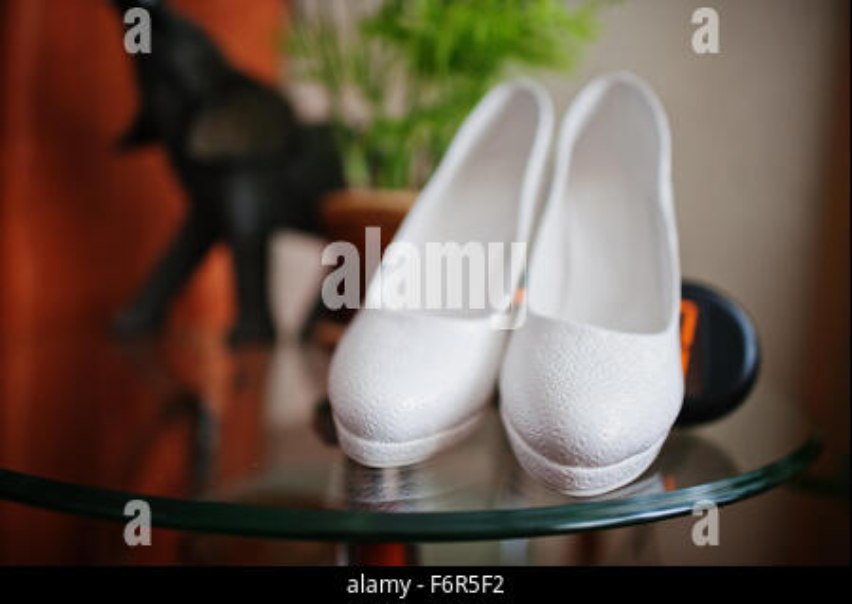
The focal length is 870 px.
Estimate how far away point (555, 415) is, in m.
0.32
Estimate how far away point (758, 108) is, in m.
0.60
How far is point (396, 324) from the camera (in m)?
0.35
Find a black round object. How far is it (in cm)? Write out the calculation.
Position in the image: (718, 356)
Edges: (714, 419), (720, 294)
Apparent size = √((720 - 714)² + (419 - 294)²) = 125 px
Real size ≈ 6.0 cm
Depth = focal length · real size / apparent size = 870 · 6.0 / 125 = 41.8 cm
